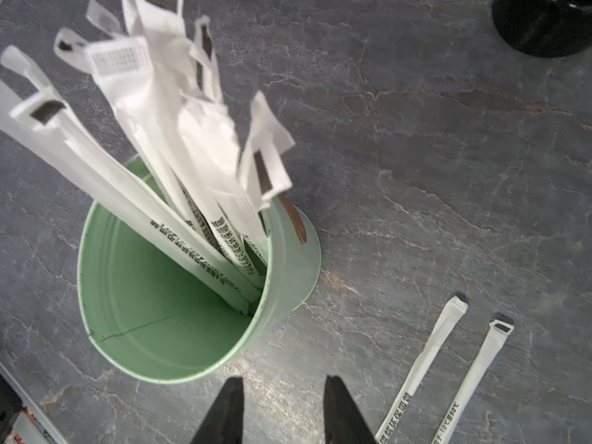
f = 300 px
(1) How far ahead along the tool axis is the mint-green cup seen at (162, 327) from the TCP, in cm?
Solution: 8.0 centimetres
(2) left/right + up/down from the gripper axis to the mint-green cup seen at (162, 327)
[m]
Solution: left: 0.075 metres, then down: 0.050 metres
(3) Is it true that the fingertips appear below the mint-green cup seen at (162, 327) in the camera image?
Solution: yes
